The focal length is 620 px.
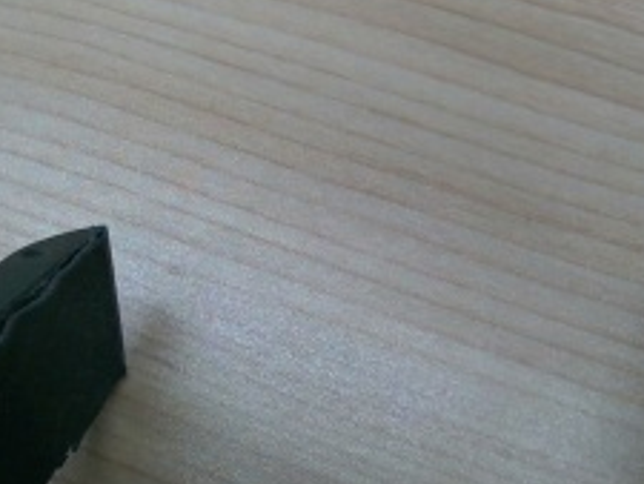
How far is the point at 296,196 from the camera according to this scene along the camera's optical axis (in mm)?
107

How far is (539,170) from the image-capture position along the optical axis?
4.19 inches

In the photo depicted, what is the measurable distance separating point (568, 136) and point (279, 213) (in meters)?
0.054

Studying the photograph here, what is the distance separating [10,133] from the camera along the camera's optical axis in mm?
116

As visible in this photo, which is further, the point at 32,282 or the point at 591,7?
the point at 591,7

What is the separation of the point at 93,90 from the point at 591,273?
9.5 centimetres

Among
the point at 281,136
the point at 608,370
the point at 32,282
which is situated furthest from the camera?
the point at 281,136

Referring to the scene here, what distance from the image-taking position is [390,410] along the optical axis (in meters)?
0.092

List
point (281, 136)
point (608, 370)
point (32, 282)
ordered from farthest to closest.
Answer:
point (281, 136), point (608, 370), point (32, 282)

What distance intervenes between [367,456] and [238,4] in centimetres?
9.0

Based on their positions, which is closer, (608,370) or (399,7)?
(608,370)

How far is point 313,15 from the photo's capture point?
0.406 ft

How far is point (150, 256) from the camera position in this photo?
10.4 centimetres

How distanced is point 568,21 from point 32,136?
105 millimetres

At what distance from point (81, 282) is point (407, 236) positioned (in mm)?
51

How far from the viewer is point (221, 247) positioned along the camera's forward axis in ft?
0.342

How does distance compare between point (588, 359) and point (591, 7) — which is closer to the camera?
point (588, 359)

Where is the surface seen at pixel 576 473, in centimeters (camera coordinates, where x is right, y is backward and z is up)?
(3.6, -8.6, -3.3)

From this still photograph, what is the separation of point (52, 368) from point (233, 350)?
3.0 centimetres

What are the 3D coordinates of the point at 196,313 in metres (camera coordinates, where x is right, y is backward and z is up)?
(-0.020, -0.100, -0.011)

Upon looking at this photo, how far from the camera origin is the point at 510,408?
9.1cm

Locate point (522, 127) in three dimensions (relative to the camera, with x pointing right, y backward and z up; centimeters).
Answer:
(3.7, -11.0, 2.1)

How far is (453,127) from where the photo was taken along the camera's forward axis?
0.364 feet
